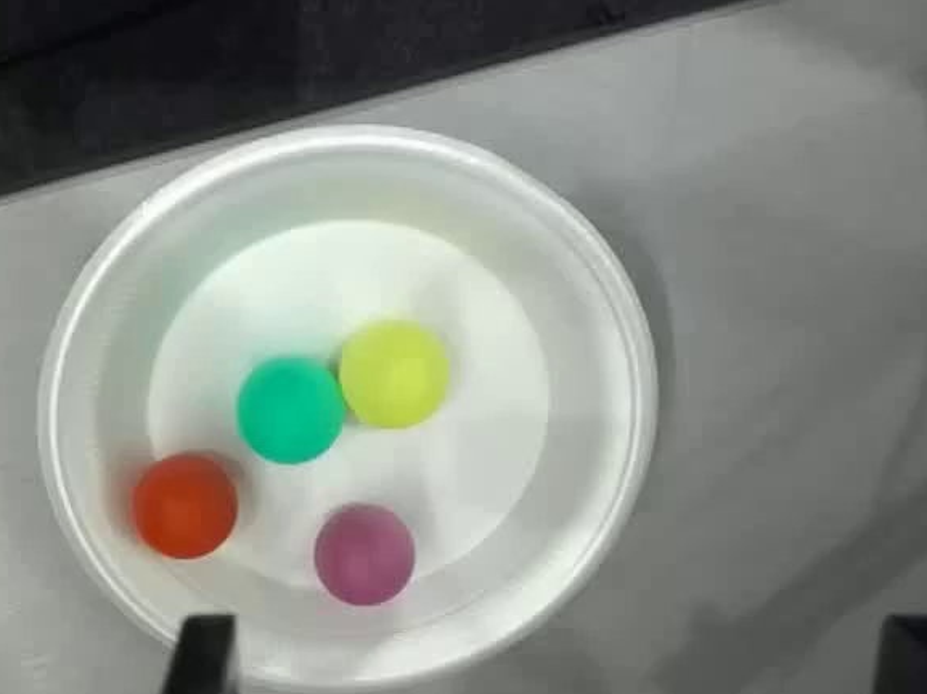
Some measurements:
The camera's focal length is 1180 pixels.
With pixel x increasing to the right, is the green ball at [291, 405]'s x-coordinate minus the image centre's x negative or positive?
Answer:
Negative
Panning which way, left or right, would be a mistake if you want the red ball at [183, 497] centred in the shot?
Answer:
Right
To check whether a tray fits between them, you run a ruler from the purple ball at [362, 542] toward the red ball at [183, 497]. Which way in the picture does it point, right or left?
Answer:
Left
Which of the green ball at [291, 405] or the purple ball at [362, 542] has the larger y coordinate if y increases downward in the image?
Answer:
The purple ball
